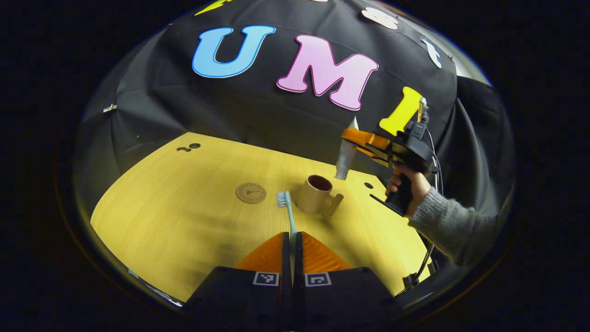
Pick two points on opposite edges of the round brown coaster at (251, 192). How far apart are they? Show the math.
Physical span ≈ 9.2 cm
Edge pixels: (235, 193), (266, 193)
Apparent span = 266 - 235 = 31 px
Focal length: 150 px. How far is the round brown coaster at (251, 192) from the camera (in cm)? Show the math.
Distance = focal length · physical span / apparent span = 150 · 9.2 / 31 = 44.5 cm
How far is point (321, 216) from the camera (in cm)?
41.9
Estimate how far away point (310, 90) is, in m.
0.502
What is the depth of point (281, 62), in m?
0.410
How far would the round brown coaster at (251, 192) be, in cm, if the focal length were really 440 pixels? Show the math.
Distance = focal length · physical span / apparent span = 440 · 9.2 / 31 = 130.6 cm
